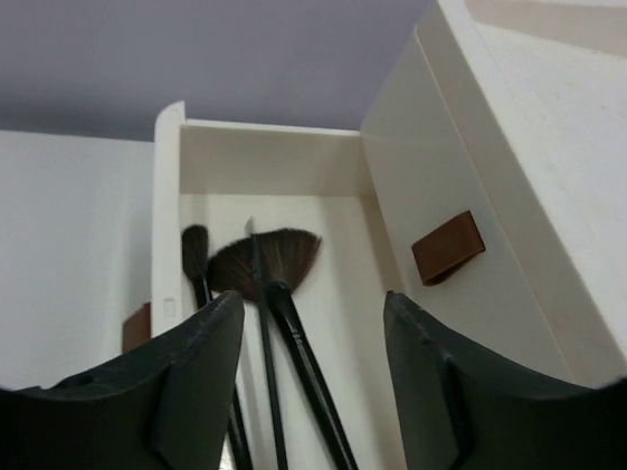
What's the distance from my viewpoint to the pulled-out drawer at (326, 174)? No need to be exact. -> Approx. 32 cm.
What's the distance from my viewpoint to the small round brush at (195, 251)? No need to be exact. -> Approx. 27 cm.
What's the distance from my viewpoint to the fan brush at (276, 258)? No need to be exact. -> Approx. 29 cm.
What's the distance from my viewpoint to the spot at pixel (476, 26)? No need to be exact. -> Approx. 21 cm.
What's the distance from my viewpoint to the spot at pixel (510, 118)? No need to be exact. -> Approx. 18 cm.
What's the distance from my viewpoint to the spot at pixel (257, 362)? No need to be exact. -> Approx. 26 cm.
